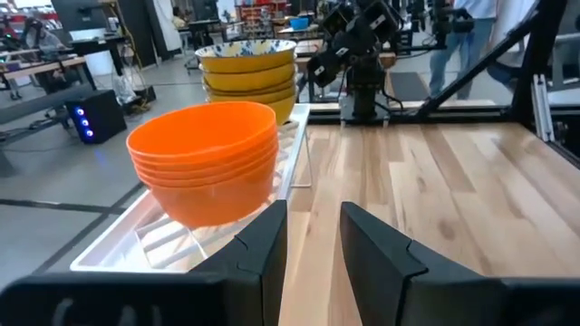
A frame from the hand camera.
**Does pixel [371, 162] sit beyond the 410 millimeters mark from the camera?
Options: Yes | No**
Yes

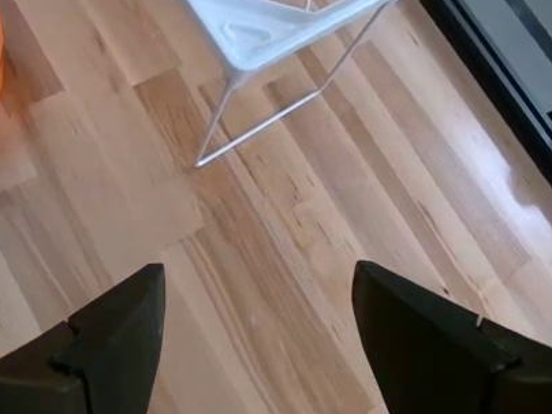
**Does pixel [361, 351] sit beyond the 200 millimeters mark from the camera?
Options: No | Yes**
Yes

